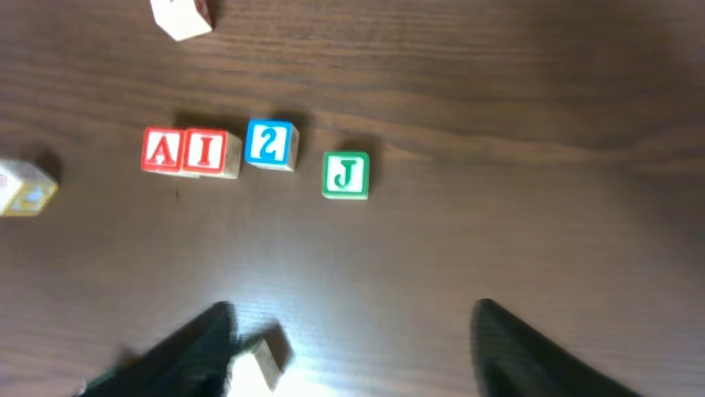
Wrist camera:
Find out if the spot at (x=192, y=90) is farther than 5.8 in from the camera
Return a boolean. true
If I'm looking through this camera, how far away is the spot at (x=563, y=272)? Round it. 10 in
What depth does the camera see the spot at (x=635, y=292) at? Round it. 10 in
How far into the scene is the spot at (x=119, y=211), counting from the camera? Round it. 11 in
